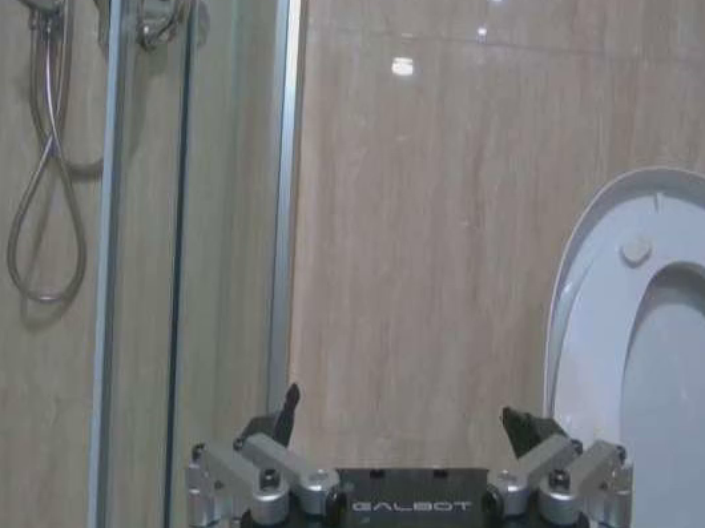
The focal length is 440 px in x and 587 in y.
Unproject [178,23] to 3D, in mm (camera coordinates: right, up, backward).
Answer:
(-186, 194, -486)

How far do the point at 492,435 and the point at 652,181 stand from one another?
435 mm

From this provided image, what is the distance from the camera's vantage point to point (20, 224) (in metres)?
0.907

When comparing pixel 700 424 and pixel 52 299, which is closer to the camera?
pixel 700 424

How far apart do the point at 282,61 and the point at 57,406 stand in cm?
67.8

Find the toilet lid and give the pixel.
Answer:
(580,245)

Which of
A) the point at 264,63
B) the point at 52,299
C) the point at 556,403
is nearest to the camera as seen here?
the point at 556,403

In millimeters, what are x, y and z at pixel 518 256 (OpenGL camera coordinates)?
(321, 11, -815)

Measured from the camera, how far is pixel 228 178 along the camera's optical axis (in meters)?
0.614

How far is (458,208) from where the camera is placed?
827 mm

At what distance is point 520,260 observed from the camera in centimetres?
81.4

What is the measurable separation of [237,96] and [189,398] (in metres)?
0.323

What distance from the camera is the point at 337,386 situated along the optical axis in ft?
2.704

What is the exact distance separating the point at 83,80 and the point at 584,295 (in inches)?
38.10

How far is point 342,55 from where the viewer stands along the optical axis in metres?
0.853

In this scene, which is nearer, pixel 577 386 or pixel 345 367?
pixel 577 386

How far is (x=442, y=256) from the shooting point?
0.826 m

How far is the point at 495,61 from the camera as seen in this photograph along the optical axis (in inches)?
32.58
